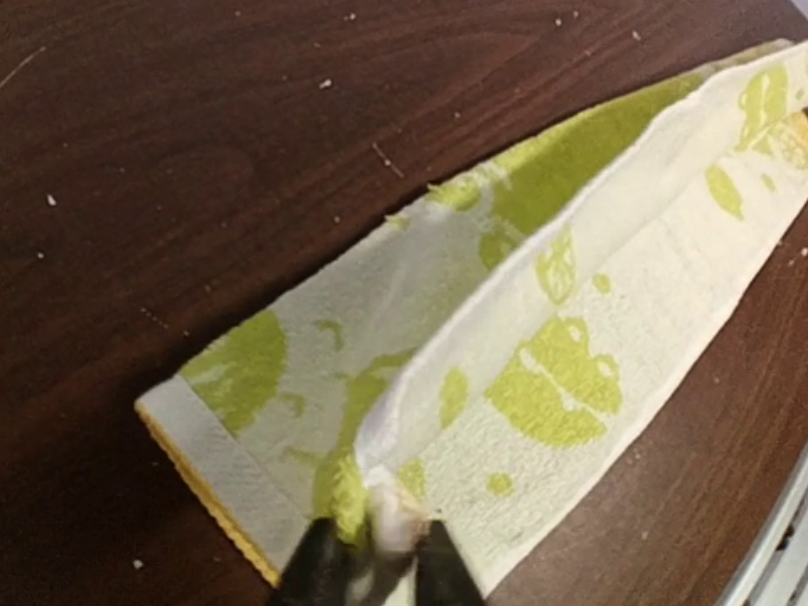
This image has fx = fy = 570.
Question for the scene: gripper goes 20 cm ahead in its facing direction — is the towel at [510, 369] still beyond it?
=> no
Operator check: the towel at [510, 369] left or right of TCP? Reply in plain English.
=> Right for the towel at [510, 369].
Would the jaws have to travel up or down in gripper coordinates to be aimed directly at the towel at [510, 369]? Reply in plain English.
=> Go down.
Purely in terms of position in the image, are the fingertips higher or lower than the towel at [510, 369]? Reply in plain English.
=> In the image, the fingertips appear lower than the towel at [510, 369].
